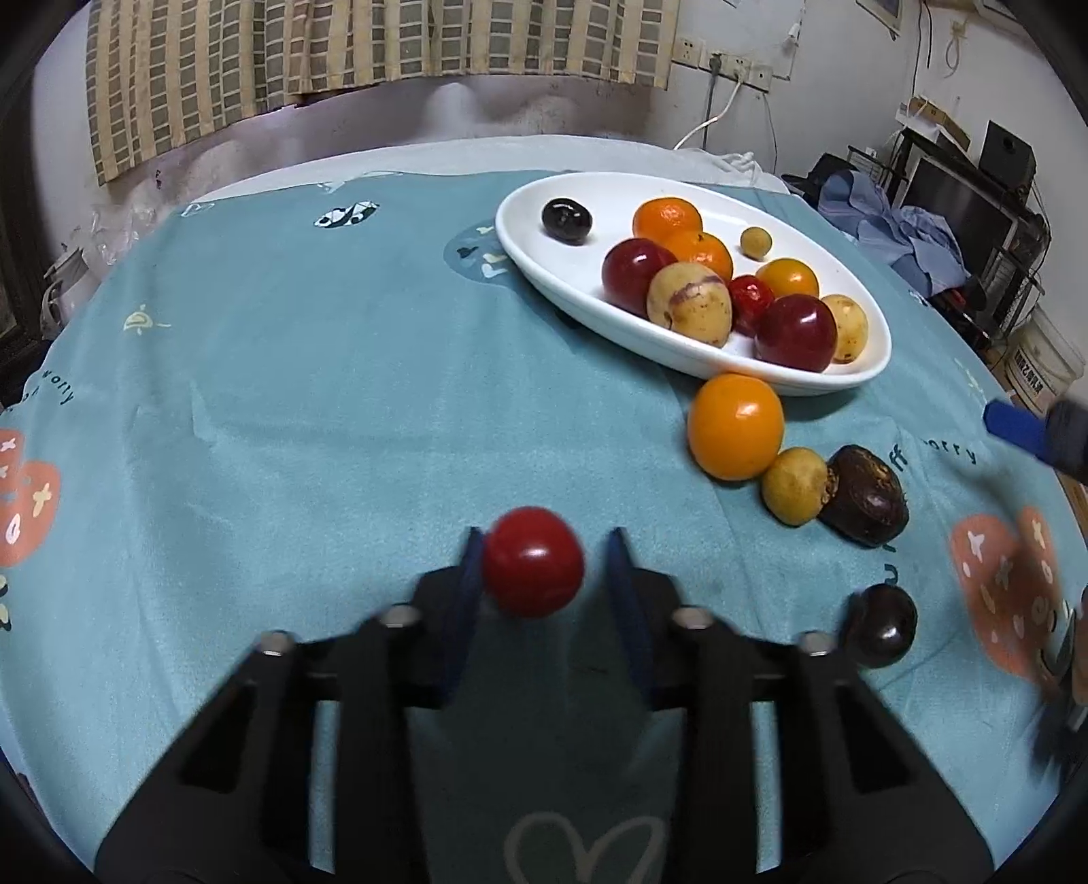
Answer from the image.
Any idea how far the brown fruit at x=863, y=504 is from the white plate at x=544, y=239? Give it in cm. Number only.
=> 22.2
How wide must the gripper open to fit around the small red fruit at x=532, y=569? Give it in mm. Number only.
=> 27
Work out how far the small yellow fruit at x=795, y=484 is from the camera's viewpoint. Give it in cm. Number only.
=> 12.8
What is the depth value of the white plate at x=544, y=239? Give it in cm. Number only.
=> 23.9
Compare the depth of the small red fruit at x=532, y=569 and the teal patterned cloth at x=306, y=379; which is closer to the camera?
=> small red fruit
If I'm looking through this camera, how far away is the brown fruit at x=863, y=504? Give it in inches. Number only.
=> 4.8
